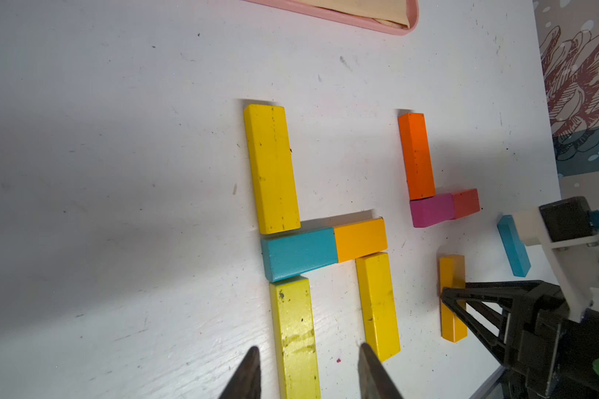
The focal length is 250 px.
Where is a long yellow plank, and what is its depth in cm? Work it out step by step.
Pixel: (373, 264)
Endpoints: (371, 255), (385, 359)
Span in pixels = sqrt((385 - 371)**2 + (359 - 255)**2) = 105 px
Physical span ~ 9.1 cm
Distance = focal length * physical span / span in pixels = 250 * 9.1 / 105 = 21.7 cm
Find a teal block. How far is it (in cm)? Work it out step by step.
Pixel: (295, 254)
Endpoints: (263, 261), (336, 249)
Span in pixels = sqrt((336 - 263)**2 + (261 - 249)**2) = 74 px
Physical span ~ 6.1 cm
Distance = focal length * physical span / span in pixels = 250 * 6.1 / 74 = 20.6 cm
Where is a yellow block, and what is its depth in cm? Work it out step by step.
Pixel: (266, 121)
Endpoints: (251, 170), (292, 164)
Span in pixels = sqrt((292 - 251)**2 + (170 - 164)**2) = 41 px
Physical span ~ 3.1 cm
Distance = focal length * physical span / span in pixels = 250 * 3.1 / 41 = 18.9 cm
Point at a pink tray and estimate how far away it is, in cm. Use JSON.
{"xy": [376, 25], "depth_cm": 25.7}
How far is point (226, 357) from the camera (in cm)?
17.4
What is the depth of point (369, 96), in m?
0.259
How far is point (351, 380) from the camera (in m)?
0.225
